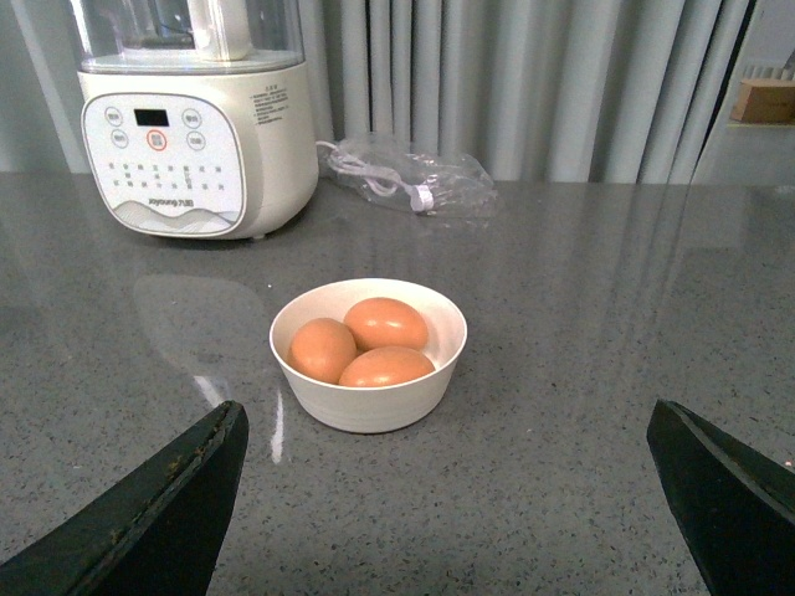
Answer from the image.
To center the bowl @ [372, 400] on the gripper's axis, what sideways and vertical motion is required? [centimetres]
The gripper should go 2.2 cm left and 10.5 cm down.

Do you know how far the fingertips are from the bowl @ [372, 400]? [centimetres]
16.4 cm away.

